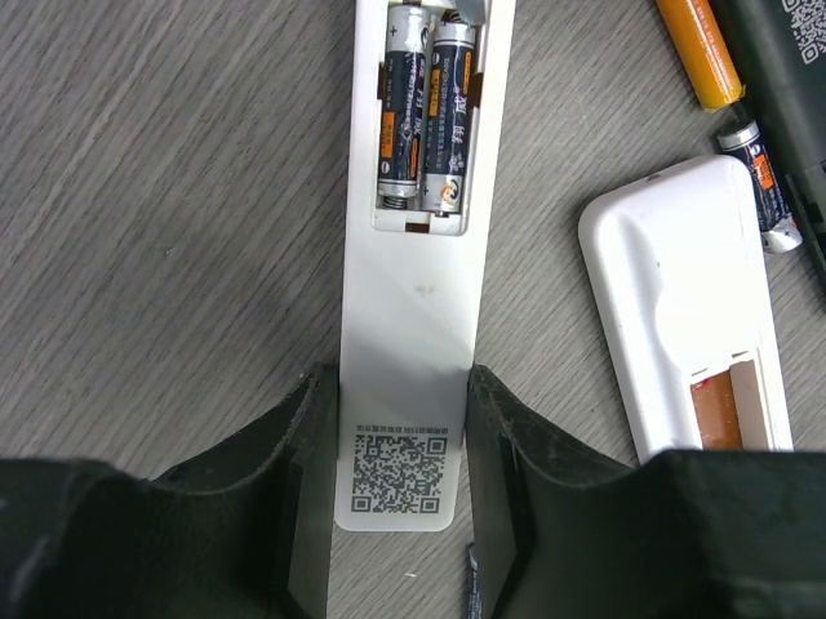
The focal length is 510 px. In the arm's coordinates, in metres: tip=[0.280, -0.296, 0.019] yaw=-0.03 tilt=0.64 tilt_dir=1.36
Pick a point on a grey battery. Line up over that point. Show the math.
Grey battery: pixel (741, 142)
Where the gripper would land: (402, 374)
Gap right in the picture ≈ 0.096 m
Gap up in the picture ≈ 0.067 m
Picture right, in the arm's axes = (cos(yaw), sin(yaw)) = (cos(-0.03), sin(-0.03)) = (1.000, -0.030)
Picture up, in the arm's axes = (-sin(yaw), cos(yaw)) = (0.030, 1.000)
Move = gap right × picture right + gap up × picture up = 0.096 × (1.000, -0.030) + 0.067 × (0.030, 1.000) = (0.098, 0.064) m
Target = tip + move = (0.280, -0.296) + (0.098, 0.064) = (0.378, -0.232) m
Length of the move = √(0.098² + 0.064²) = 0.117 m
Lined up already (within 0.02 m)? 0.117 ≥ 0.02, so no
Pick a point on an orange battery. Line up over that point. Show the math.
Orange battery: pixel (689, 18)
Where the gripper would land: (402, 374)
Gap right in the picture ≈ 0.075 m
Gap up in the picture ≈ 0.097 m
Picture right, in the arm's axes = (cos(yaw), sin(yaw)) = (cos(-0.03), sin(-0.03)) = (1.000, -0.030)
Picture up, in the arm's axes = (-sin(yaw), cos(yaw)) = (0.030, 1.000)
Move = gap right × picture right + gap up × picture up = 0.075 × (1.000, -0.030) + 0.097 × (0.030, 1.000) = (0.078, 0.095) m
Target = tip + move = (0.280, -0.296) + (0.078, 0.095) = (0.358, -0.201) m
Length of the move = √(0.078² + 0.095²) = 0.123 m
Lined up already (within 0.02 m)? 0.123 ≥ 0.02, so no
